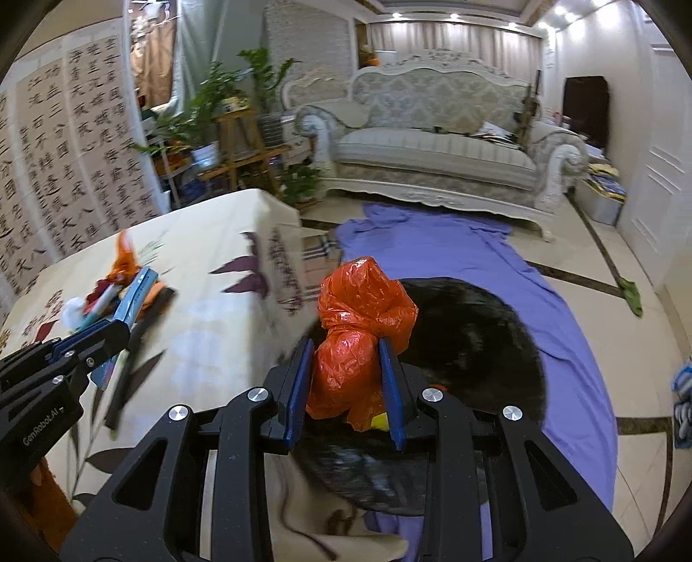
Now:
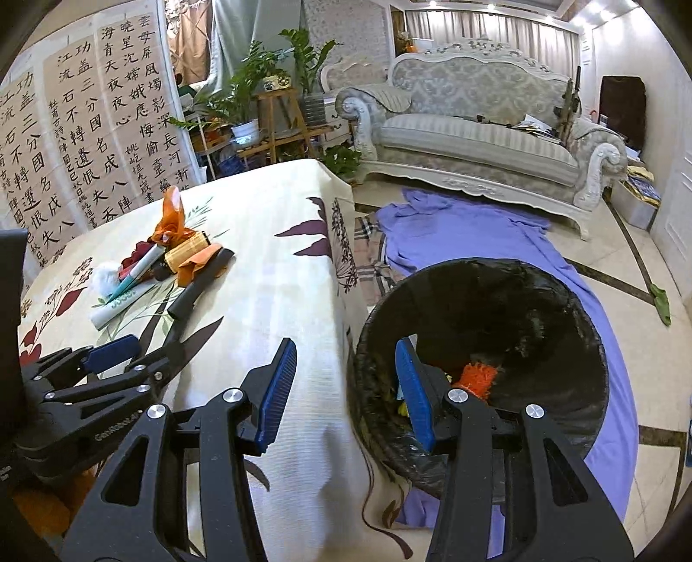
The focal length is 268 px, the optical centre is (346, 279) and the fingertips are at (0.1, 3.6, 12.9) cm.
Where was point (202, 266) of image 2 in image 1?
[148, 305]
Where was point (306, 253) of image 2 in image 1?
[233, 290]
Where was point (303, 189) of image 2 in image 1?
[240, 224]
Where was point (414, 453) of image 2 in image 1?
[339, 467]
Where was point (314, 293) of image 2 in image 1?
[235, 328]
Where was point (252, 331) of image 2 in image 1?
[186, 363]
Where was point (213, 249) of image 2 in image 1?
[157, 288]
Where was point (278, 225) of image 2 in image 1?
[214, 263]
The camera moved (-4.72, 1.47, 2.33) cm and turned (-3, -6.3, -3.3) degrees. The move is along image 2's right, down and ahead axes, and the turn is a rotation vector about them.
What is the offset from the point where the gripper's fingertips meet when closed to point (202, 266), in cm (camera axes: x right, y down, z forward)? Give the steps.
Match in image 1: (148, 305)
Lens distortion: too large to triangulate
Depth by eye ≈ 20.2 cm
Right of the camera ≈ -12.2 cm
Down from the camera ≈ -1.0 cm
From the fingertips = (right, down, depth) - fingertips = (-12.2, -1.0, 20.2) - (0.1, 3.6, 12.9) = (-12.3, -4.6, 7.3) cm
Would the fingertips close on that exact spot? no
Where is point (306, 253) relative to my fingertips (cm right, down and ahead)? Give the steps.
Match in image 1: (233, 290)
Lens distortion: too large to triangulate
Depth by eye ≈ 22.8 cm
Right of the camera = (x - centre x) · depth / focal length = (306 - 346) · 22.8 / 268 = -3.4 cm
Down from the camera = (y - centre y) · depth / focal length = (253 - 279) · 22.8 / 268 = -2.2 cm
From the fingertips = (right, down, depth) - fingertips = (-3.4, -2.2, 22.8) - (0.1, 3.6, 12.9) = (-3.5, -5.8, 9.9) cm
Would the fingertips close on that exact spot? no
